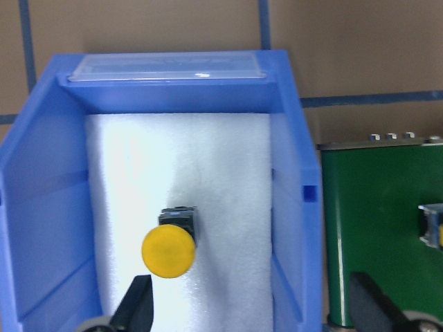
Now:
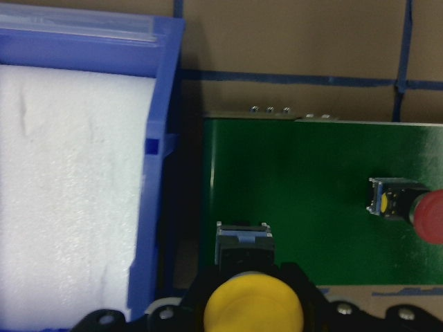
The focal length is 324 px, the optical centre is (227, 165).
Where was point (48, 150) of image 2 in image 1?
[153, 195]
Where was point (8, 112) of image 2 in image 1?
[112, 160]
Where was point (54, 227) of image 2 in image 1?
hidden
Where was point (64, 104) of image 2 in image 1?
[167, 147]
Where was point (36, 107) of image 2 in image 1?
[139, 153]
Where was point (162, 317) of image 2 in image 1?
on the gripper
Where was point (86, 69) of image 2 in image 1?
[188, 109]
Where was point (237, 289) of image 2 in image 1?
out of view
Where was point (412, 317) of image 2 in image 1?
on the gripper
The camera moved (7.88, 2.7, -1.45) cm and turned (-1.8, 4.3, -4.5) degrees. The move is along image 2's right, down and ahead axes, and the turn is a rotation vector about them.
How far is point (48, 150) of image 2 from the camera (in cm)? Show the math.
Same point in image 1: (153, 195)
Lens distortion: small
Corrected for the turn = (153, 195) rotated by (1.8, -4.3, 4.5) degrees = (125, 178)
Shift in x = 125 − 48 = 77 px
Pixels from centre = 125 − 227 = -102 px
Depth = (focal length × move right − pixels from centre × move ahead) / shift = (324 × 7.88 − (-102) × (-1.45)) / 77 = (2553.12 − 147.9) / 77 = 2405.22 / 77 = 31.2 cm
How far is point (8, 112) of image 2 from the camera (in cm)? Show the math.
Same point in image 1: (112, 160)
Lens distortion: small
Corrected for the turn = (112, 160) rotated by (1.8, -4.3, 4.5) degrees = (85, 139)
Shift in x = 85 − 8 = 77 px
Pixels from centre = 85 − 227 = -142 px
Depth = (focal length × move right − pixels from centre × move ahead) / shift = (324 × 7.88 − (-142) × (-1.45)) / 77 = (2553.12 − 205.9) / 77 = 2347.22 / 77 = 30.5 cm
